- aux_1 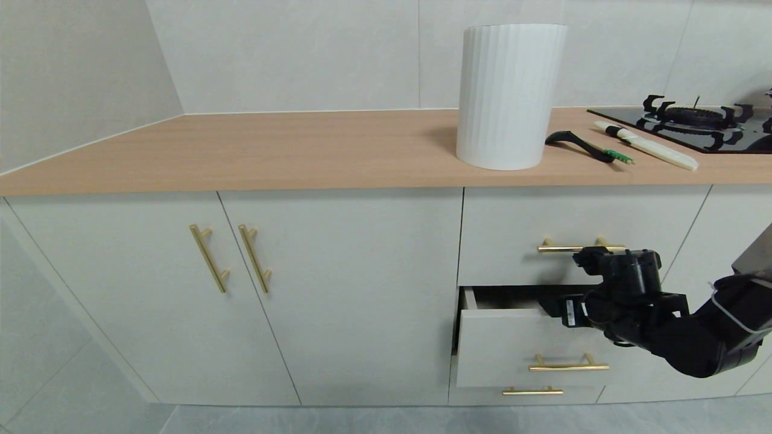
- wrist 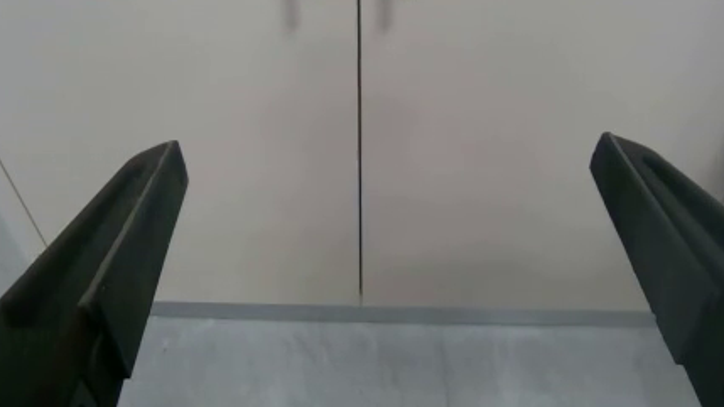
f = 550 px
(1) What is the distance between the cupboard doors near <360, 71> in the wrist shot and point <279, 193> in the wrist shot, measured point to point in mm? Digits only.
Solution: 172
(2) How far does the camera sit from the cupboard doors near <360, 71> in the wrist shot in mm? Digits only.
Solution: 498
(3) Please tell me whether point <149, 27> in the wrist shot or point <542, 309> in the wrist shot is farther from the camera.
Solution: point <542, 309> in the wrist shot
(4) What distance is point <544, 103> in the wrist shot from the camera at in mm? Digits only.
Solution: 517
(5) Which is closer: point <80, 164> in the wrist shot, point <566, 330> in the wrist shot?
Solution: point <80, 164> in the wrist shot
